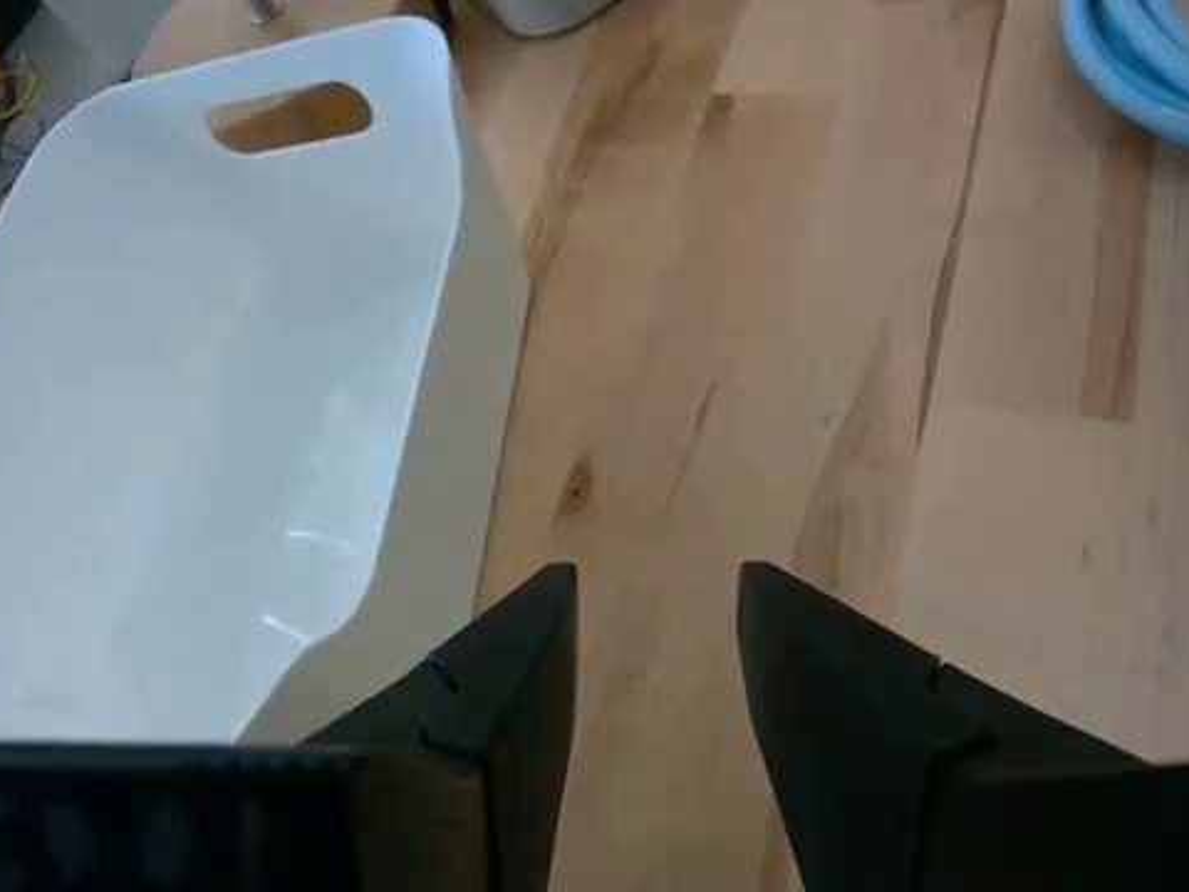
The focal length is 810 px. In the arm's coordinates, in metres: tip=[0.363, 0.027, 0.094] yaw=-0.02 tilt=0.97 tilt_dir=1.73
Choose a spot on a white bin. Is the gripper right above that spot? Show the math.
White bin: at (152, 529)
Going straight down, the gripper lands at: (722, 751)
Gap right in the picture ≈ -0.174 m
Gap up in the picture ≈ 0.079 m
Picture right, in the arm's axes = (cos(yaw), sin(yaw)) = (cos(-0.02), sin(-0.02)) = (1.000, -0.020)
Picture up, in the arm's axes = (-sin(yaw), cos(yaw)) = (0.020, 1.000)
Move = gap right · picture right + gap up · picture up = -0.174 · (1.000, -0.020) + 0.079 · (0.020, 1.000) = (-0.172, 0.082) m
Goal = tip + move = (0.363, 0.027) + (-0.172, 0.082) = (0.191, 0.109) m
Distance to move = √((-0.172)² + 0.082²) = 0.191 m
Lined up (within 0.02 m)? 0.191 ≥ 0.02, so no
